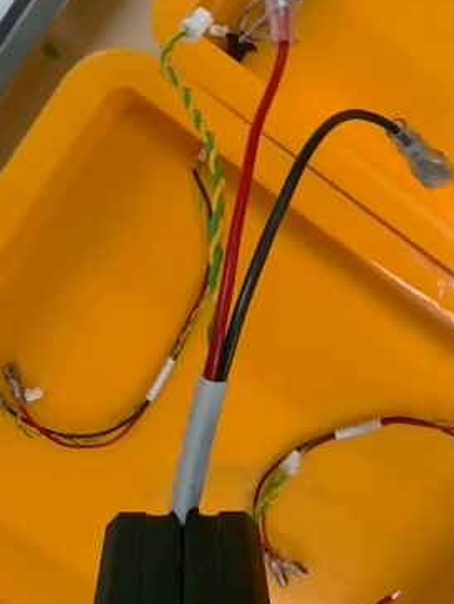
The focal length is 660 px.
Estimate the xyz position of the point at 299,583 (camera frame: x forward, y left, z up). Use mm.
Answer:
(381, -38, -152)

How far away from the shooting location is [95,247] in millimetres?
318

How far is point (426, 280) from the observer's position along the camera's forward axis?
0.26 m

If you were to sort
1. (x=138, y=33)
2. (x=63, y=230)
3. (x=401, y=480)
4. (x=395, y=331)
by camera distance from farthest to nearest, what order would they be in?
(x=401, y=480) > (x=395, y=331) > (x=63, y=230) > (x=138, y=33)

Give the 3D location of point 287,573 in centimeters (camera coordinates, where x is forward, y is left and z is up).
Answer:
(37.7, -3.2, -14.5)

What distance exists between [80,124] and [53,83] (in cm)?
7.5

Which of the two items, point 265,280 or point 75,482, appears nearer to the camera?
point 265,280

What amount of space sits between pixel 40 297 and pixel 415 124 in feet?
0.66

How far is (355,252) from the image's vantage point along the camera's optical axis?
25.9 cm

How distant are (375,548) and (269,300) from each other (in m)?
0.15

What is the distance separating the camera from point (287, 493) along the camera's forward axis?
0.36 metres

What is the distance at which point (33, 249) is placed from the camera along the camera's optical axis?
316mm

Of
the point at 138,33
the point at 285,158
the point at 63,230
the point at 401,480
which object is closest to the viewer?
the point at 285,158

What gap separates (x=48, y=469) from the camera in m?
0.35

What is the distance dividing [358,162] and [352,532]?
0.706 ft

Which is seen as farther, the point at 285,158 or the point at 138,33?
the point at 138,33

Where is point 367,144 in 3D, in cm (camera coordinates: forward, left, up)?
(30.9, -6.6, 7.5)

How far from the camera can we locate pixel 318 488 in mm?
364

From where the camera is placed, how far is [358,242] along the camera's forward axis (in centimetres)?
25.8

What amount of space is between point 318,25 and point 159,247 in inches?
5.07

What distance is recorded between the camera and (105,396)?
0.34 meters

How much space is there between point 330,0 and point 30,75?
0.14m

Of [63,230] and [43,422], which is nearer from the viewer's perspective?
[63,230]
